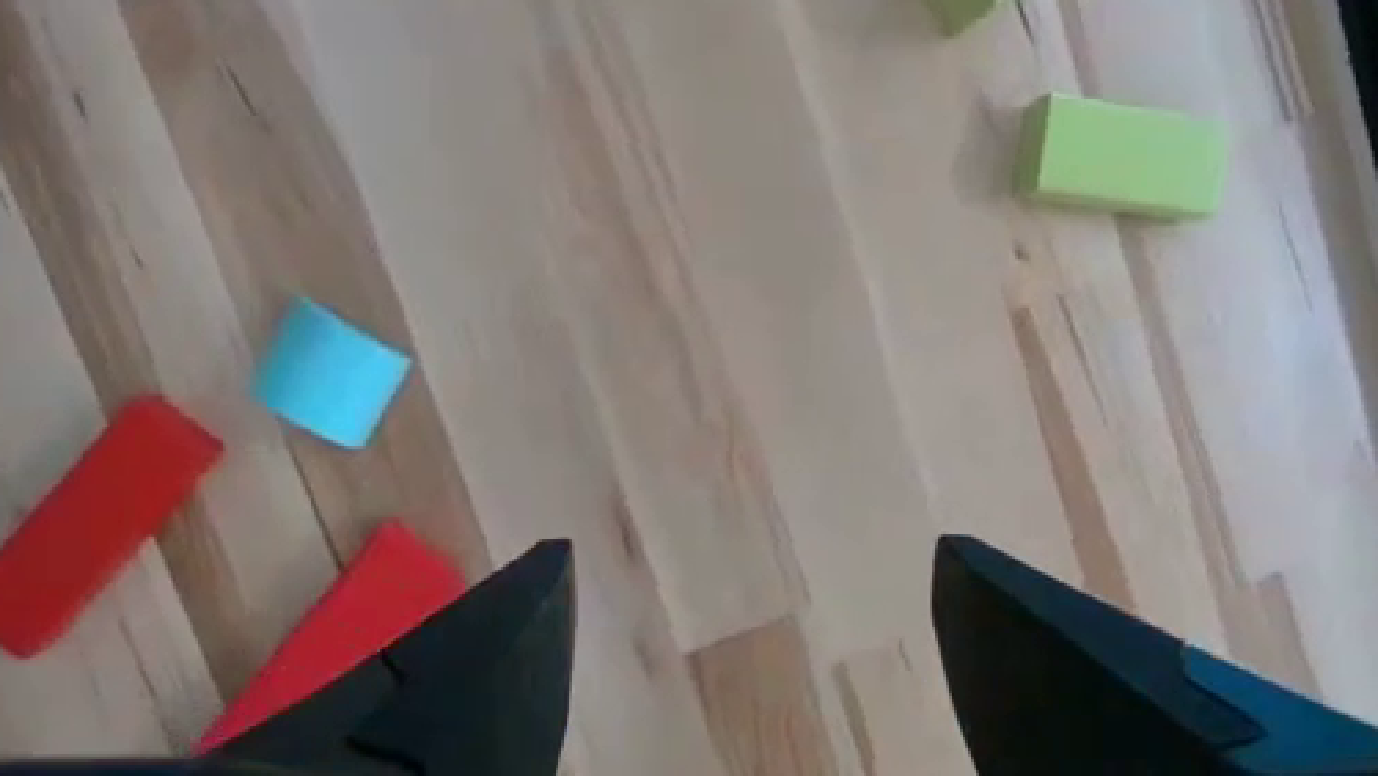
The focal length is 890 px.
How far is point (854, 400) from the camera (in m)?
0.282
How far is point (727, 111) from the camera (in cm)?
26.9
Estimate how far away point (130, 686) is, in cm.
25.5
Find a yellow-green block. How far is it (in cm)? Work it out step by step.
Location: (1118, 158)
Opposite edges: (1022, 143), (1226, 175)
Span in the image = sqrt((1226 - 1022)^2 + (175 - 143)^2) = 206 px
True span: about 6.6 cm
Distance = focal length * true span / span in the image = 890 * 6.6 / 206 = 28.5 cm
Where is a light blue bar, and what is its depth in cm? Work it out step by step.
Location: (328, 375)
Opposite edges: (274, 345), (383, 409)
Span in the image = sqrt((383 - 274)^2 + (409 - 345)^2) = 126 px
True span: about 3.4 cm
Distance = focal length * true span / span in the image = 890 * 3.4 / 126 = 24.0 cm
